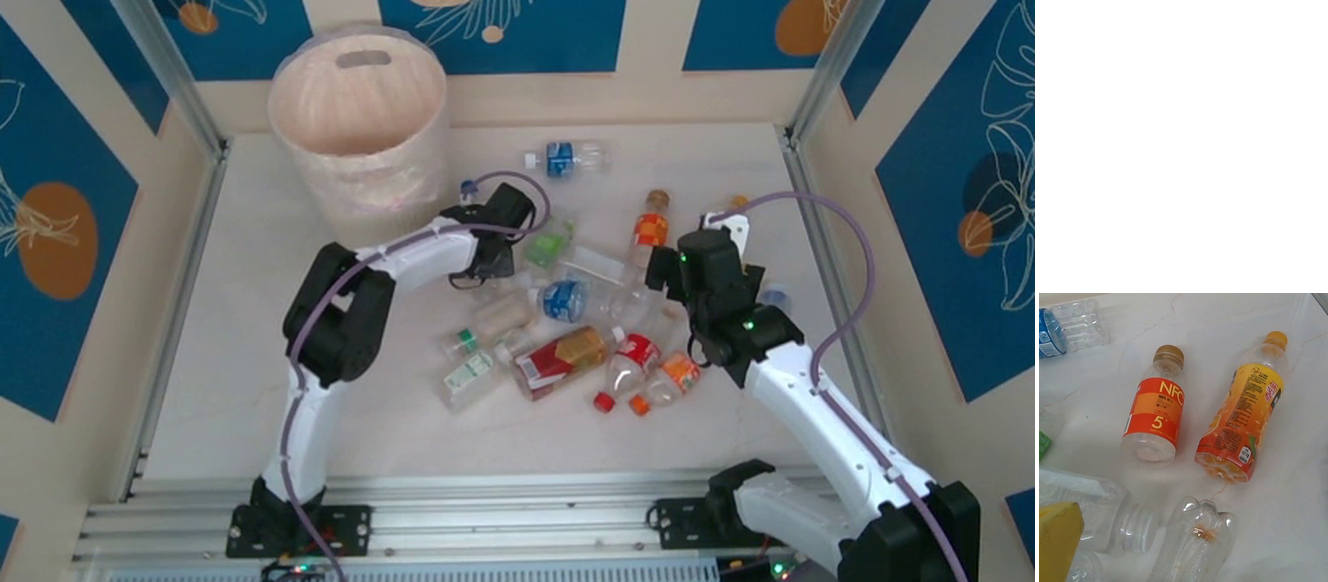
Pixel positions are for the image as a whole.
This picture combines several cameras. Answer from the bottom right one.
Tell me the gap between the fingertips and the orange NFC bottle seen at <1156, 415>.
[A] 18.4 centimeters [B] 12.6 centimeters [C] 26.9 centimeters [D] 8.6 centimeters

[A]

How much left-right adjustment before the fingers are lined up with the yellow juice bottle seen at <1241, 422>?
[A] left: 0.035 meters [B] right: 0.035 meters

[B]

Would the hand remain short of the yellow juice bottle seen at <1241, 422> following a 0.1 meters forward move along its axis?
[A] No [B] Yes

[B]

